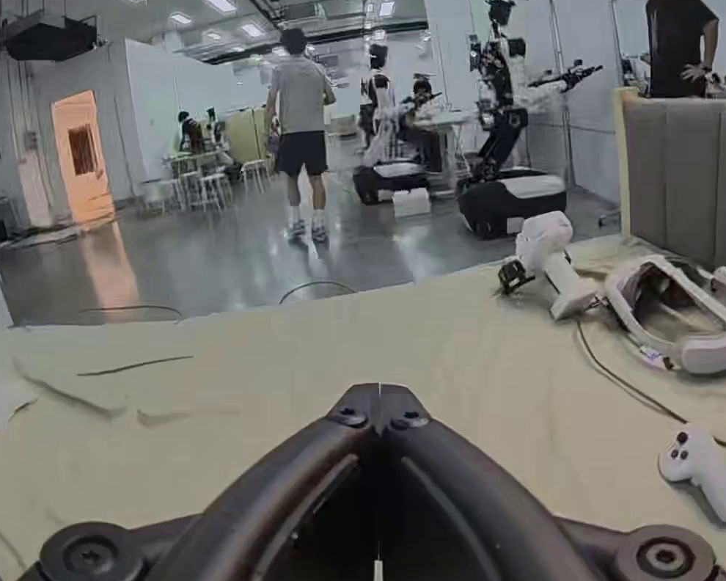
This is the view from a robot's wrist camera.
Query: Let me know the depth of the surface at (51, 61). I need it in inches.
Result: 203.3in
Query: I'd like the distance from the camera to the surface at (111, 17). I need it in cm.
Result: 537.8cm
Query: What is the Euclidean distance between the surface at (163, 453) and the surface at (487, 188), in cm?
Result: 232.7cm
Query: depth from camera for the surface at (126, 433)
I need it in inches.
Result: 22.8in
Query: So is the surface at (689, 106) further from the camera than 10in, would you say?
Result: yes
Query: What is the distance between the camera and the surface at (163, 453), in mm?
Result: 537mm
